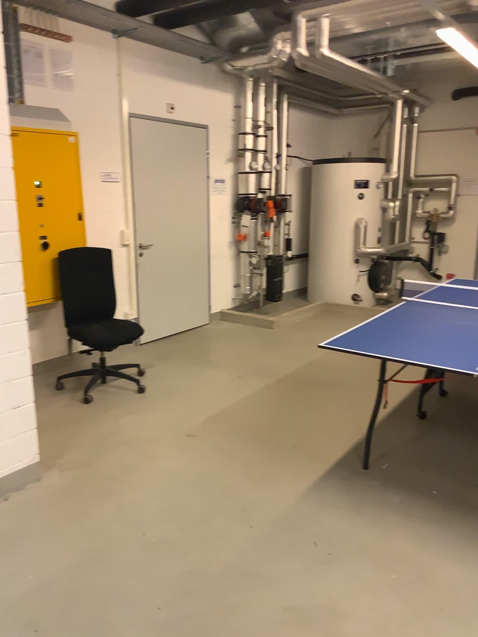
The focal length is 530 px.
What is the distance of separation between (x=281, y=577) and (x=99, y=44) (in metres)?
4.39

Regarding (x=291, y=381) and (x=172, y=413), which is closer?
(x=172, y=413)

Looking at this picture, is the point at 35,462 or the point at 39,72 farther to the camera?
the point at 39,72

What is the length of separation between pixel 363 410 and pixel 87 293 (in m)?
2.33

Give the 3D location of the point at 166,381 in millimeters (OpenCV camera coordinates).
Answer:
(-591, 575, 4391)

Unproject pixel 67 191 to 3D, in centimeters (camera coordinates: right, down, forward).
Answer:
(-133, -94, 413)

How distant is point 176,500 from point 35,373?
2.32m

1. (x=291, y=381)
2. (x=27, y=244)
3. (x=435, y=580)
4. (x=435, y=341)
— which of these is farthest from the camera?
(x=291, y=381)

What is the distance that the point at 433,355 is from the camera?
253 centimetres

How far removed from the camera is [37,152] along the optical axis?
390 cm

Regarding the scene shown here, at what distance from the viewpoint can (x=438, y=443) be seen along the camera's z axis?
3.31 metres

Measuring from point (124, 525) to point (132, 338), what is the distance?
176 centimetres

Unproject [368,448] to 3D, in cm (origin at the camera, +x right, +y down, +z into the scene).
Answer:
(77, 80, 311)

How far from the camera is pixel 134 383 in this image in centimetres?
412

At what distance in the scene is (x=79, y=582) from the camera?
2107mm

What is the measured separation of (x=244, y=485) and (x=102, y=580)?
0.93 metres

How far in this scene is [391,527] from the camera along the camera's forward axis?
2475mm

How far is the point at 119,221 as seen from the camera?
4.96 m

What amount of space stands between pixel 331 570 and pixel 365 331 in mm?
1332

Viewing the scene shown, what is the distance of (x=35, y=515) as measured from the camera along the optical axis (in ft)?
8.34

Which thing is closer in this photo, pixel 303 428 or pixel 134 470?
pixel 134 470

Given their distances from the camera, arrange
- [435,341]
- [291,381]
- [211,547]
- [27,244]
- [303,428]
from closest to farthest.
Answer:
[211,547], [435,341], [303,428], [27,244], [291,381]

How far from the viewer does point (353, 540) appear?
238 cm
